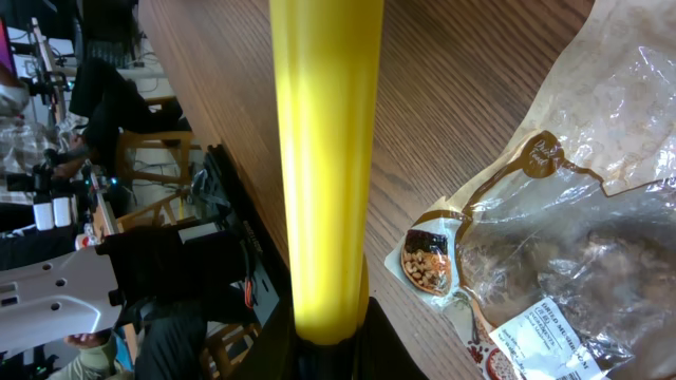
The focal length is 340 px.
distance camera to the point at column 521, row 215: 17.4 cm
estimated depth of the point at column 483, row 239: 18.8 cm
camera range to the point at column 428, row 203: 23.9 cm
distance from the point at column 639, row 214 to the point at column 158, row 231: 36.2 cm
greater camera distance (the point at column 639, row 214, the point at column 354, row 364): the point at column 639, row 214
